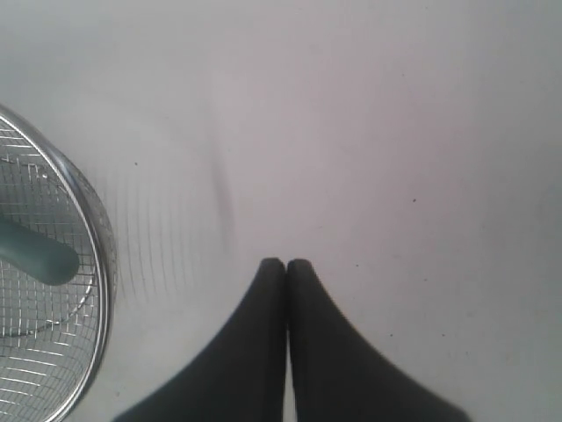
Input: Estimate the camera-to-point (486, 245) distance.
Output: 8.8 inches.
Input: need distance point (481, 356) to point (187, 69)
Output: 8.8 inches.
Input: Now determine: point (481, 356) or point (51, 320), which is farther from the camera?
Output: Point (51, 320).
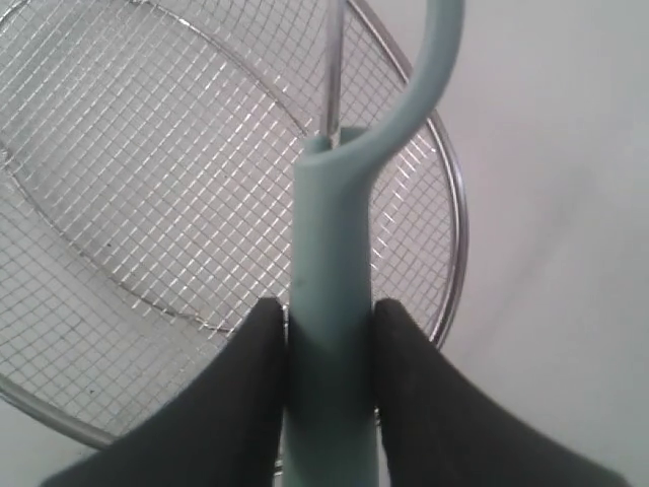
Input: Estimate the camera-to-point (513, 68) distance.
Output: 10.5 inches.
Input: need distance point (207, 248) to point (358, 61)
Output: 4.9 inches.
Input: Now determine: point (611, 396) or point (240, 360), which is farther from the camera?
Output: Point (611, 396).
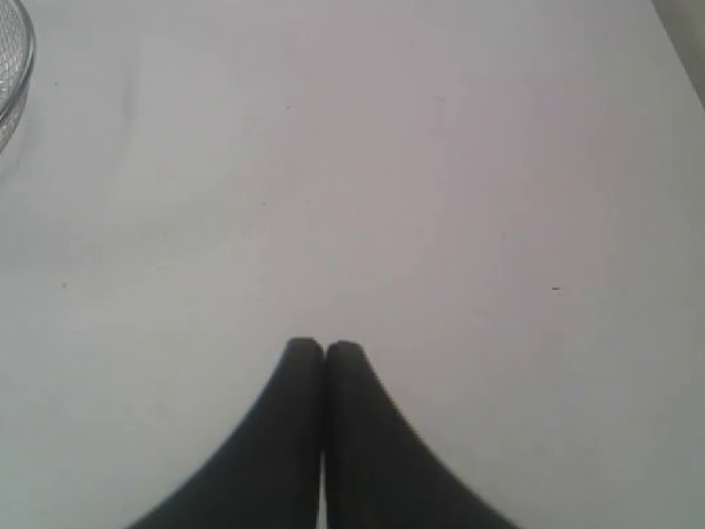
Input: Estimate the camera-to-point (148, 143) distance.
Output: 16.8 inches.
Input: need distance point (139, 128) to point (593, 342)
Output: 12.1 inches.
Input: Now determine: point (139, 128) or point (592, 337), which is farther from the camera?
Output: Point (139, 128).
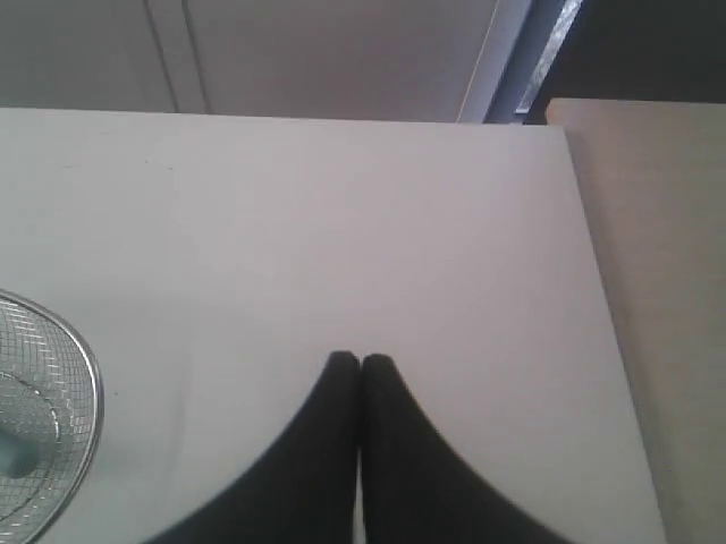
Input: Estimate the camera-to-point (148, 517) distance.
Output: 16.3 inches.
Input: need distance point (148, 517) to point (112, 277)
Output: 8.1 inches.
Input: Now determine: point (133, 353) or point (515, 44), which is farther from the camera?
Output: Point (515, 44).
